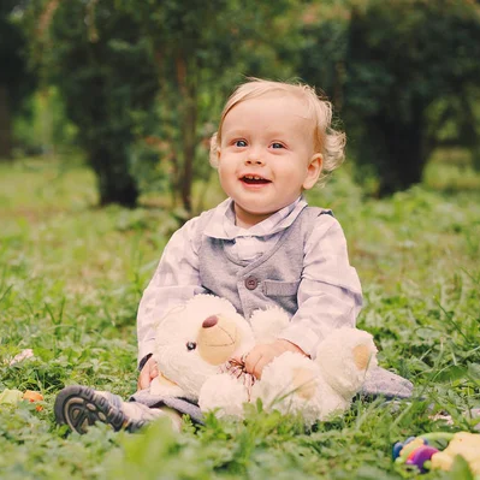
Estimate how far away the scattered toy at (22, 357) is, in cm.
270.1
